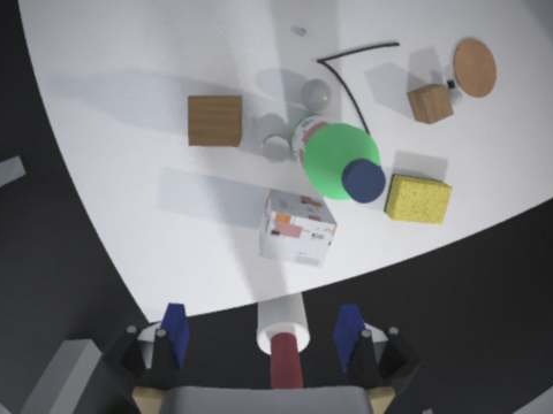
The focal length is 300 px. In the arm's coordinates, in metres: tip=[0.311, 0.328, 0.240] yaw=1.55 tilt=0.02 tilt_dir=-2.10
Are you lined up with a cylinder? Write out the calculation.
Cylinder: pixel (275, 148)
Where the gripper would land: (260, 183)
Offset right in the picture ~ 0.017 m
Offset up in the picture ~ 0.051 m
Picture right, in the arm's axes = (cos(yaw), sin(yaw)) = (cos(1.55), sin(1.55)) = (0.021, 1.000)
Picture up, in the arm's axes = (-sin(yaw), cos(yaw)) = (-1.000, 0.021)
Move = offset right * picture right + offset up * picture up = 0.017 * (0.021, 1.000) + 0.051 * (-1.000, 0.021) = (-0.051, 0.018) m
Target = tip + move = (0.311, 0.328) + (-0.051, 0.018) = (0.260, 0.346) m
Length of the move = sqrt((-0.051)**2 + 0.018**2) = 0.054 m
Lined up (within 0.02 m)? 0.054 >= 0.02, so no
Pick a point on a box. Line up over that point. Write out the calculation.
Box: pixel (295, 229)
Where the gripper would land: (260, 183)
Offset right in the picture ~ 0.040 m
Offset up in the picture ~ -0.028 m
Picture right, in the arm's axes = (cos(yaw), sin(yaw)) = (cos(1.55), sin(1.55)) = (0.021, 1.000)
Picture up, in the arm's axes = (-sin(yaw), cos(yaw)) = (-1.000, 0.021)
Move = offset right * picture right + offset up * picture up = 0.040 * (0.021, 1.000) + (-0.028) * (-1.000, 0.021) = (0.029, 0.039) m
Target = tip + move = (0.311, 0.328) + (0.029, 0.039) = (0.340, 0.367) m
Length of the move = sqrt(0.029**2 + 0.039**2) = 0.049 m
Already lined up (within 0.02 m)? 0.049 >= 0.02, so no
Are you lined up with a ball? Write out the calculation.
Ball: pixel (316, 94)
Where the gripper would land: (260, 183)
Offset right in the picture ~ 0.059 m
Offset up in the picture ~ 0.119 m
Picture right, in the arm's axes = (cos(yaw), sin(yaw)) = (cos(1.55), sin(1.55)) = (0.021, 1.000)
Picture up, in the arm's axes = (-sin(yaw), cos(yaw)) = (-1.000, 0.021)
Move = offset right * picture right + offset up * picture up = 0.059 * (0.021, 1.000) + 0.119 * (-1.000, 0.021) = (-0.118, 0.061) m
Target = tip + move = (0.311, 0.328) + (-0.118, 0.061) = (0.193, 0.389) m
Length of the move = sqrt((-0.118)**2 + 0.061**2) = 0.133 m
Lined up (within 0.02 m)? 0.133 >= 0.02, so no
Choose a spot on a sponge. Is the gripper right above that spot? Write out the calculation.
Sponge: pixel (417, 199)
Where the gripper would land: (260, 183)
Offset right in the picture ~ 0.215 m
Offset up in the picture ~ -0.005 m
Picture right, in the arm's axes = (cos(yaw), sin(yaw)) = (cos(1.55), sin(1.55)) = (0.021, 1.000)
Picture up, in the arm's axes = (-sin(yaw), cos(yaw)) = (-1.000, 0.021)
Move = offset right * picture right + offset up * picture up = 0.215 * (0.021, 1.000) + (-0.005) * (-1.000, 0.021) = (0.010, 0.215) m
Target = tip + move = (0.311, 0.328) + (0.010, 0.215) = (0.321, 0.543) m
Length of the move = sqrt(0.010**2 + 0.215**2) = 0.215 m
Lined up (within 0.02 m)? 0.215 >= 0.02, so no
